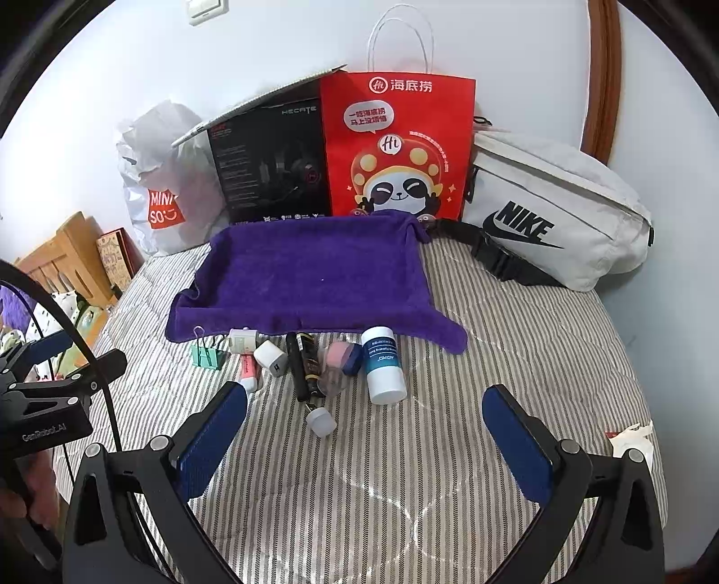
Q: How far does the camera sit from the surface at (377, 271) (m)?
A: About 0.394 m.
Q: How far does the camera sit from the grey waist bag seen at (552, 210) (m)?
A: About 0.320 m.
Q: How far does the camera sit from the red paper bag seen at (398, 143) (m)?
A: About 0.371 m.
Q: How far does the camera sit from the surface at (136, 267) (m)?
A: About 0.675 m.
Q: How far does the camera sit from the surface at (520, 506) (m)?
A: About 0.176 m.
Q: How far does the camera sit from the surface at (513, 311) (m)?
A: About 0.340 m.
